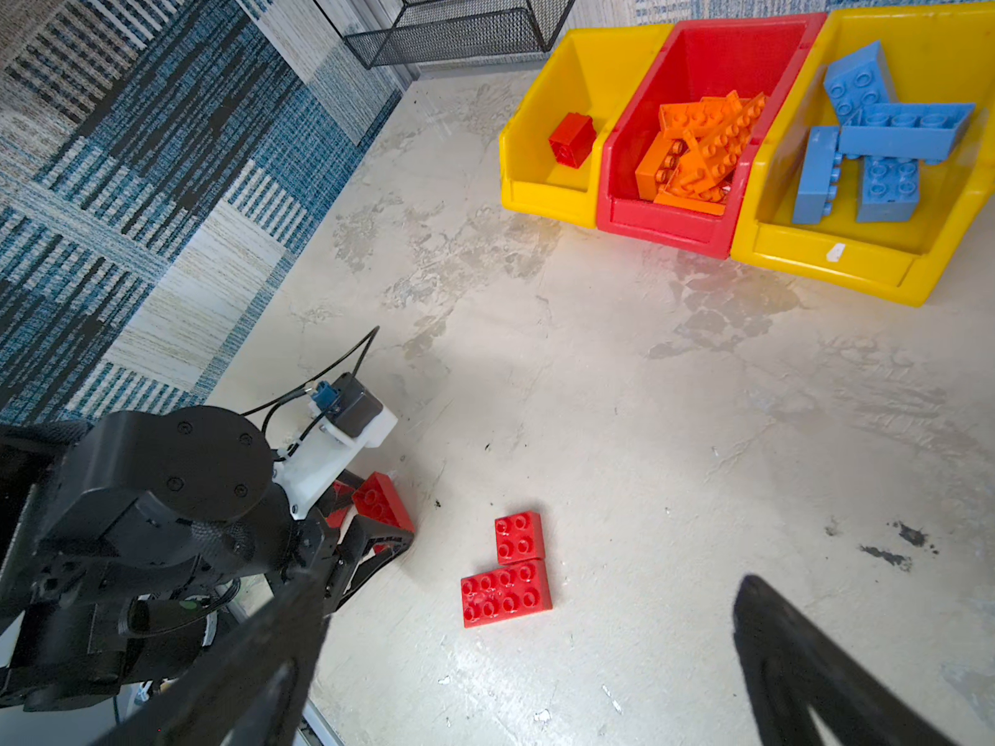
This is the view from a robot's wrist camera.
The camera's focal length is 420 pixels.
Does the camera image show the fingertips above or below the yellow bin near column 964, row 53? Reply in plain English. The fingertips appear below the yellow bin near column 964, row 53 in the camera image.
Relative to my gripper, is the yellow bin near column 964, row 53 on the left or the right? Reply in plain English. Aligning the TCP with the yellow bin near column 964, row 53 requires a shift to the right.
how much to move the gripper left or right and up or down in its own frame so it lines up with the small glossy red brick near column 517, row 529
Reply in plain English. To center the small glossy red brick near column 517, row 529 on the tool axis, the gripper moves 0.6 centimetres to the left and 15.9 centimetres down.
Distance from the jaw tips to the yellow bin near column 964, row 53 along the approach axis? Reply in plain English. Along where the gripper points, the separation between its tips and the yellow bin near column 964, row 53 is 27.7 centimetres.
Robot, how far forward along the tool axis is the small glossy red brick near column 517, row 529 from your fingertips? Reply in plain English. Projected onto the approach axis, the distance from the fingertips to the small glossy red brick near column 517, row 529 comes to 17.1 centimetres.
